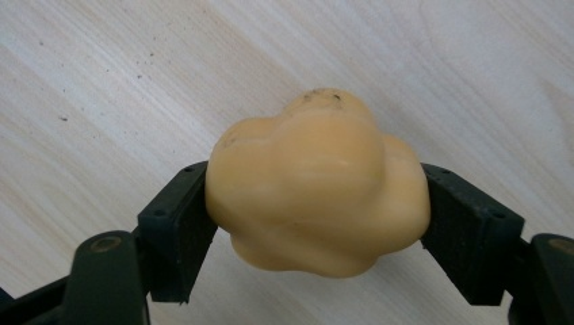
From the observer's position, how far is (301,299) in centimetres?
14.6

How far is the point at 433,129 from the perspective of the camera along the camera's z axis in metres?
0.130

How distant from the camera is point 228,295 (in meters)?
0.149

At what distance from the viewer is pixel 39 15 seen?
0.139 metres

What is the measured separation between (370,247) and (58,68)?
162 millimetres

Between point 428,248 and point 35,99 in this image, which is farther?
point 35,99

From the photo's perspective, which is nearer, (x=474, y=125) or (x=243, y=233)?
(x=243, y=233)

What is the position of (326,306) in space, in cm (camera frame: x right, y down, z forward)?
(2.0, 7.1, 14.5)

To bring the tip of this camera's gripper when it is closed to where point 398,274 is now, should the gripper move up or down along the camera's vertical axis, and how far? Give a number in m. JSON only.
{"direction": "down", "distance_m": 0.047}

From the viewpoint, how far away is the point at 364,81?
130 mm

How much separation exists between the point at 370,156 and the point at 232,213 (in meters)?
0.037

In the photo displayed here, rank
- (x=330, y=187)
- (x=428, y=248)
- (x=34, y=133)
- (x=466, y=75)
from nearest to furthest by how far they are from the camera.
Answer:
(x=330, y=187)
(x=428, y=248)
(x=466, y=75)
(x=34, y=133)

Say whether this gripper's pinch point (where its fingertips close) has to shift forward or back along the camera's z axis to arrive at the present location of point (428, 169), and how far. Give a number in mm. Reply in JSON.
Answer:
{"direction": "back", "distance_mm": 23}

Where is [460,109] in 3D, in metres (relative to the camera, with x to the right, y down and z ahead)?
(0.076, -0.023, 0.128)

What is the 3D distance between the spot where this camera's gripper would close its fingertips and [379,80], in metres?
0.056

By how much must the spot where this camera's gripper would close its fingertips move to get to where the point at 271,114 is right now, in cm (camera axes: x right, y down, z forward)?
(-1.6, -2.8, 2.3)

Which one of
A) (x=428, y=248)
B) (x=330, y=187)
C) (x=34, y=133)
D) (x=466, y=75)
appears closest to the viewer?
(x=330, y=187)

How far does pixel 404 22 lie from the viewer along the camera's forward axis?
0.126m

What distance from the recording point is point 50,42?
0.141 m

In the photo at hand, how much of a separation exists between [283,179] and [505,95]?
11.6cm

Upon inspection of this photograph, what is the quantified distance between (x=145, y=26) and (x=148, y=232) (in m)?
0.110

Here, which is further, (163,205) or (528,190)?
(528,190)

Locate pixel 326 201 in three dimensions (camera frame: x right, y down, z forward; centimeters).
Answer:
(0.9, 0.9, 6.7)

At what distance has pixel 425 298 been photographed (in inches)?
5.52

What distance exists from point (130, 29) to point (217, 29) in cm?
4.2

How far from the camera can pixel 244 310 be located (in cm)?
14.9
